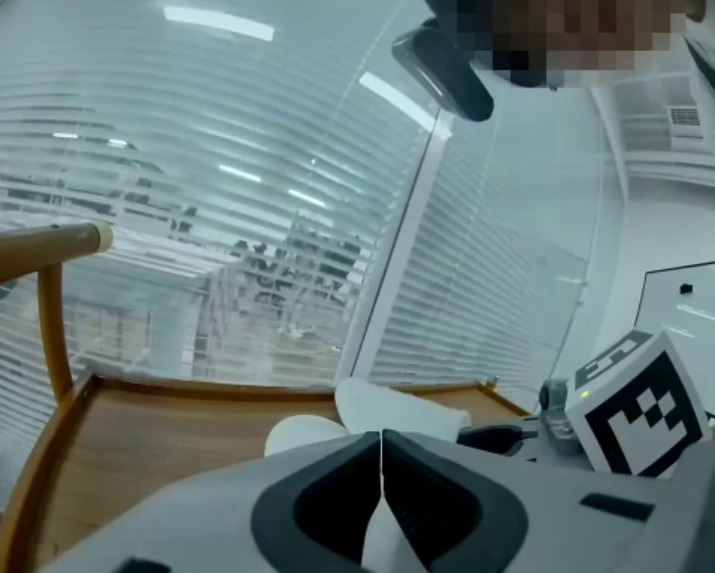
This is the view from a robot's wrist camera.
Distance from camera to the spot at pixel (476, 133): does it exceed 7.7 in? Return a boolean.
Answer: True
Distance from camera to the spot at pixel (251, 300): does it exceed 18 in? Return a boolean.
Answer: False
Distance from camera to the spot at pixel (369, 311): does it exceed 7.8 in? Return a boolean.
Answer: True
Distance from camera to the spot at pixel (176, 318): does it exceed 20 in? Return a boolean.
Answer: False
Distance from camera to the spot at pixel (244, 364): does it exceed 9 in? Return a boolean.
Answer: True
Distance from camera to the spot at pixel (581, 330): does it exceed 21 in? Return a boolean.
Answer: True
